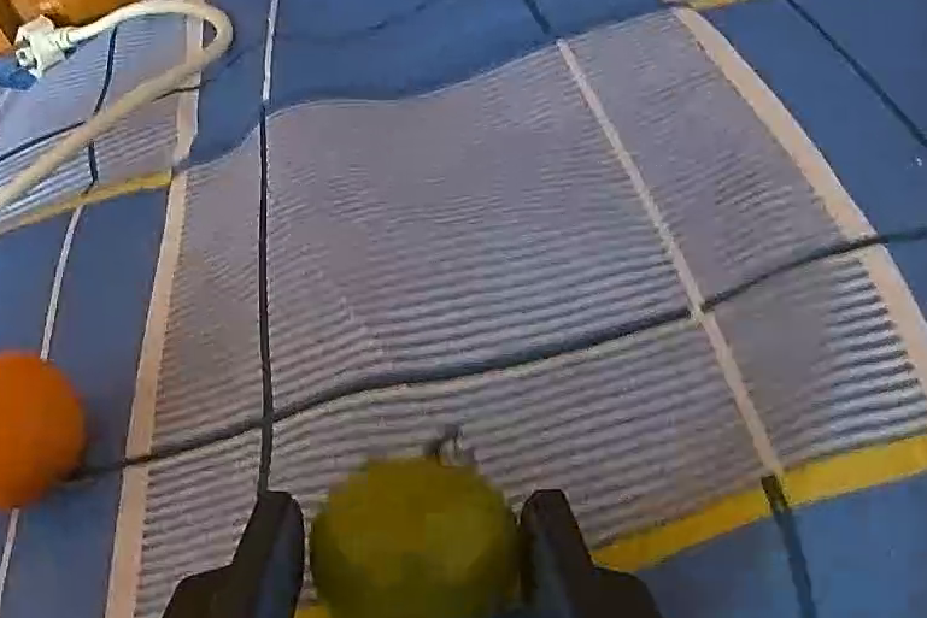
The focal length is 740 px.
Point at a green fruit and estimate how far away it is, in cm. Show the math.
Location: (415, 546)
Edges: (326, 604), (505, 501)
Apparent span = √((505 − 326)² + (604 − 501)²) = 207 px
True span ≈ 3.1 cm
Distance from the camera = focal length × true span / apparent span = 740 × 3.1 / 207 = 11.1 cm
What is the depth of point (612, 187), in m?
0.17
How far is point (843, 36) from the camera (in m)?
0.18
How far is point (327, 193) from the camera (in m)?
0.20
